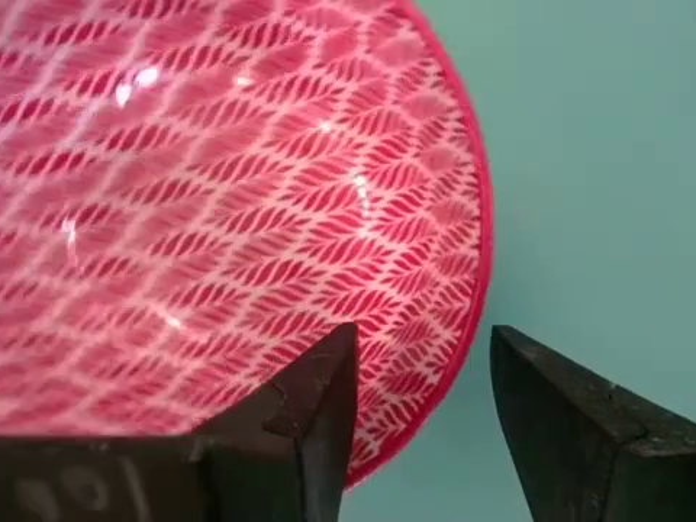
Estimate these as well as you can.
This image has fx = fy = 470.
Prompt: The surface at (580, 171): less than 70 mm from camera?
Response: no

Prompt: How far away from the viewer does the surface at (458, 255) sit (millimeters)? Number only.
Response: 112

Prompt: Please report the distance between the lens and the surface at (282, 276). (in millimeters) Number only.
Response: 127

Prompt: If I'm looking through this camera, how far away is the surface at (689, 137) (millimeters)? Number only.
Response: 123

